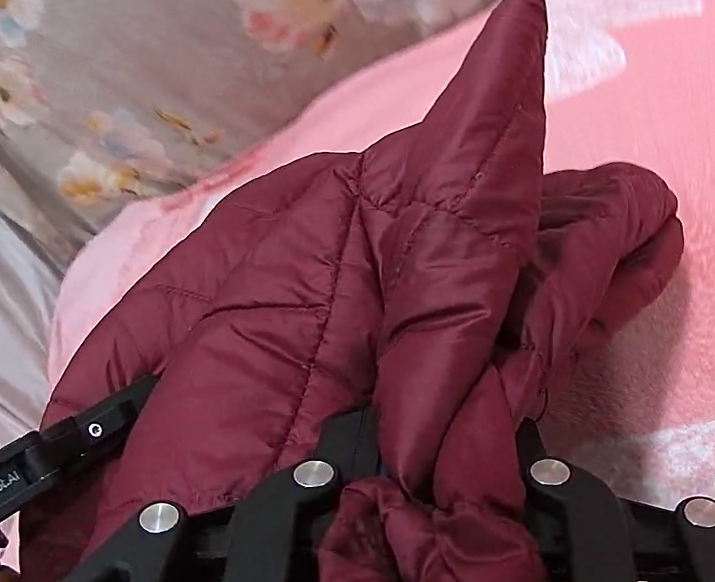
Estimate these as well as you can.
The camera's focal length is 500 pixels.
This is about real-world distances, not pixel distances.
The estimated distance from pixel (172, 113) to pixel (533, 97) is 76.3 cm.
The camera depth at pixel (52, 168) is 82.3 cm.
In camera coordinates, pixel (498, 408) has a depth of 9.0 cm.
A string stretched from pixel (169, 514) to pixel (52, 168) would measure 97.6 cm.
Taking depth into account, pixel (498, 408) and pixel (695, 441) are 14.5 cm apart.
